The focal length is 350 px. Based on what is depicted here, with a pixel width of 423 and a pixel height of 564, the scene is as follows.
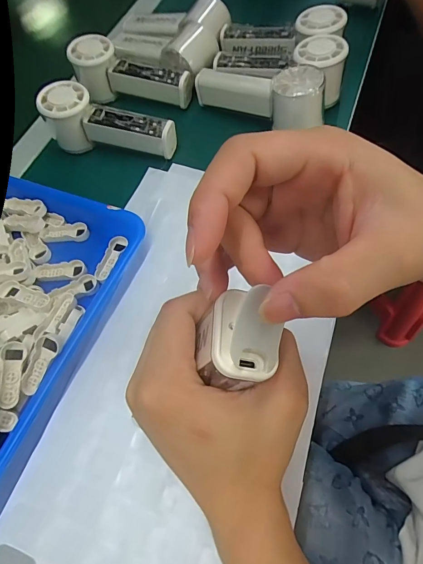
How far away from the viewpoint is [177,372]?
15.8cm

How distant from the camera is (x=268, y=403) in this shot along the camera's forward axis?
15.5cm

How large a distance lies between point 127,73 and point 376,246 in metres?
0.423

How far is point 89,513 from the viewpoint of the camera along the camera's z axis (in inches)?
9.82

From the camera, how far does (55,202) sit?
37.5 centimetres

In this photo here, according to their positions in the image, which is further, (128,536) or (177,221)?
(177,221)

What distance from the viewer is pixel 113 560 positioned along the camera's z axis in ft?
0.775

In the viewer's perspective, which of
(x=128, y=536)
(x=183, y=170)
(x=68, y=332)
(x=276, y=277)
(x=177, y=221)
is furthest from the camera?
(x=183, y=170)

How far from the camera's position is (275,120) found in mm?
402

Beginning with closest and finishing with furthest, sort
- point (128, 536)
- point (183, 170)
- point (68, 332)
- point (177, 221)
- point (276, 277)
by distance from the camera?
1. point (276, 277)
2. point (128, 536)
3. point (68, 332)
4. point (177, 221)
5. point (183, 170)

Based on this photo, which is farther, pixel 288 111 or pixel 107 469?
pixel 288 111

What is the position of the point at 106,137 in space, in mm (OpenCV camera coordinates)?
(-120, -165, 405)

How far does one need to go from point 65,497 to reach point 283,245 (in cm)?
23.5

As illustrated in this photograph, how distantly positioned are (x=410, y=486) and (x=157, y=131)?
0.434 m

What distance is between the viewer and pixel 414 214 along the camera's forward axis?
0.136 metres

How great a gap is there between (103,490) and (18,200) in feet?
0.982

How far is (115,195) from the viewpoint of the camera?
1.558 feet

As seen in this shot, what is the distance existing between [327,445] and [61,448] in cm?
28.7

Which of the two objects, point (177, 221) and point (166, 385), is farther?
point (177, 221)

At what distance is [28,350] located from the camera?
11.47 inches

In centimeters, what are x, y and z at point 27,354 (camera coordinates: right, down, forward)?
(-15.1, 6.0, 29.0)

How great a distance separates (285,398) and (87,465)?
0.613ft

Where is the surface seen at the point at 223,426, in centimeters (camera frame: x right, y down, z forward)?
(0.5, 6.3, 15.4)
